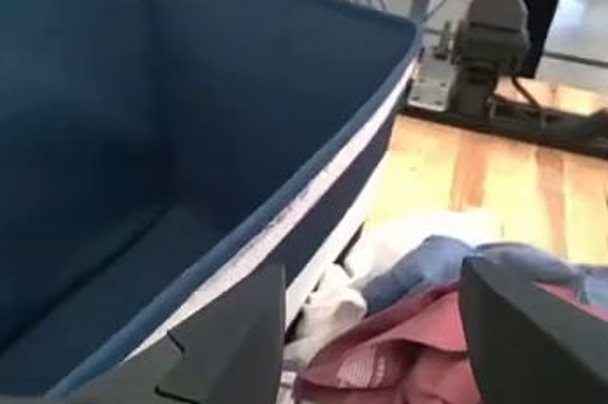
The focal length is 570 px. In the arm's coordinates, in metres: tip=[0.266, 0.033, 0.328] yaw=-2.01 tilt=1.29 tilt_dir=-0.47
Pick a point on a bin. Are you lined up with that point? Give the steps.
Bin: pixel (25, 169)
Spot straight below the gripper: below the picture
Gap right in the picture: about -0.225 m
Gap up in the picture: about 0.281 m
Picture right, in the arm's axes = (cos(yaw), sin(yaw)) = (cos(-2.01), sin(-2.01)) = (-0.425, -0.905)
Picture up, in the arm's axes = (-sin(yaw), cos(yaw)) = (0.905, -0.425)
Move = gap right * picture right + gap up * picture up = -0.225 * (-0.425, -0.905) + 0.281 * (0.905, -0.425) = (0.350, 0.084) m
New position = tip + move = (0.266, 0.033) + (0.350, 0.084) = (0.616, 0.117) m
Distance to move = sqrt(0.350^2 + 0.084^2) = 0.360 m
Lined up (within 0.02 m)? 0.360 >= 0.02, so no
